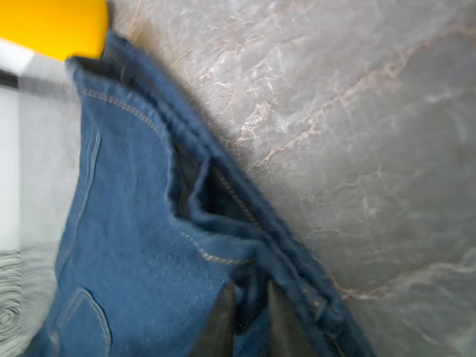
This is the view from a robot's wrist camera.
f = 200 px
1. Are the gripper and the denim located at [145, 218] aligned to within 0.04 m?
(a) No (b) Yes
a
